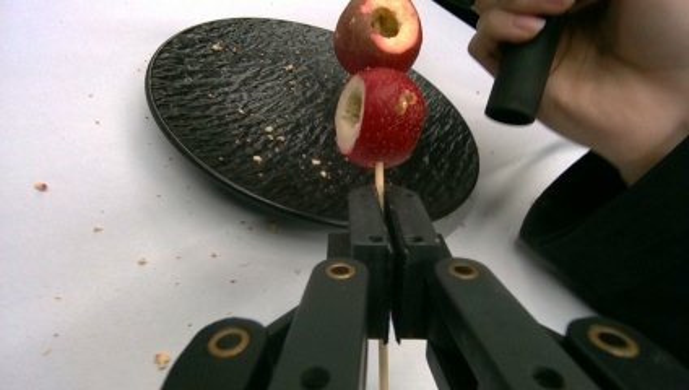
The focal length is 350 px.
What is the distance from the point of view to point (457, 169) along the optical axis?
221 mm

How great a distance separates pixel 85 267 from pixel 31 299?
0.058 feet

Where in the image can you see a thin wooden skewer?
(379, 174)

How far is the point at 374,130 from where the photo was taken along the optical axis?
9.1cm

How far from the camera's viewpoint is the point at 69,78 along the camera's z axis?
0.197 meters

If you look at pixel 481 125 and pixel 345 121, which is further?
pixel 481 125

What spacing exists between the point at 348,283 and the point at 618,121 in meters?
0.160

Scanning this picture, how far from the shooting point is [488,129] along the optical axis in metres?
0.318

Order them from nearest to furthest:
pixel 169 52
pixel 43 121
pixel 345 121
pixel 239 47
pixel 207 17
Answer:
pixel 345 121 → pixel 43 121 → pixel 169 52 → pixel 239 47 → pixel 207 17

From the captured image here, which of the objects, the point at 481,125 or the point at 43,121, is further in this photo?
the point at 481,125

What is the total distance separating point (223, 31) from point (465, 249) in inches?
8.52

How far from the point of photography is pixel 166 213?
0.520 feet

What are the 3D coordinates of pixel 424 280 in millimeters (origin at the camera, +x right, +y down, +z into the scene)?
(17, 18, 76)

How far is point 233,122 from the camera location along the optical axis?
19.6 cm

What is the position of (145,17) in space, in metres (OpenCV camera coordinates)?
(-0.151, -0.135, 0.265)

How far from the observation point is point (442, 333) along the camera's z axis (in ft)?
0.232

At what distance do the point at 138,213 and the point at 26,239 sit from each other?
38 mm

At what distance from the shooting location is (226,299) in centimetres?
14.1
